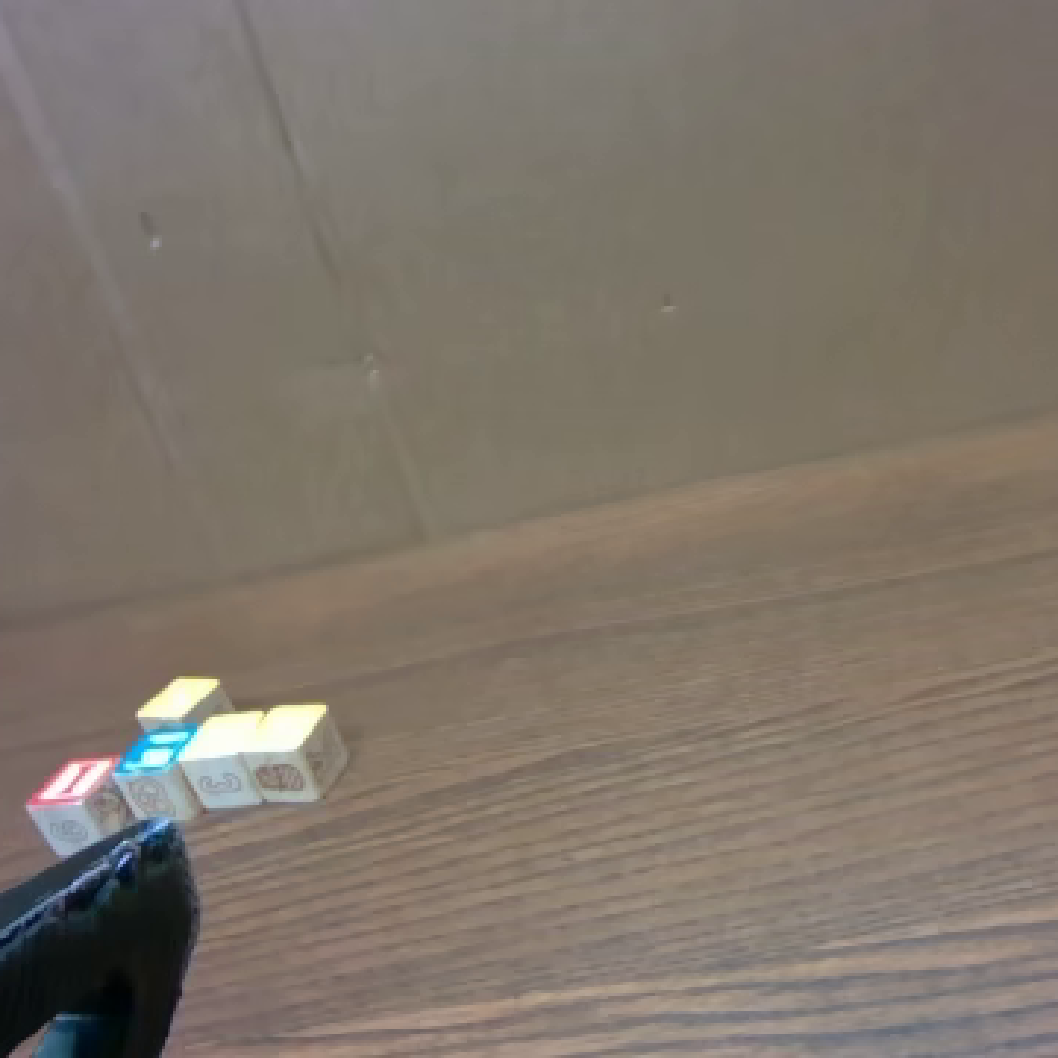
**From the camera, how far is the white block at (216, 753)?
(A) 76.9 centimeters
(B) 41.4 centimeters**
(B)

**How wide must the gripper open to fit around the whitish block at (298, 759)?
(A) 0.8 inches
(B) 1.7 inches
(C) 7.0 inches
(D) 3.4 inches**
(B)

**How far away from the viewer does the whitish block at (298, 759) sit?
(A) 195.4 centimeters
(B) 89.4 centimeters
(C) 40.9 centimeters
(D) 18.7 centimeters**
(C)

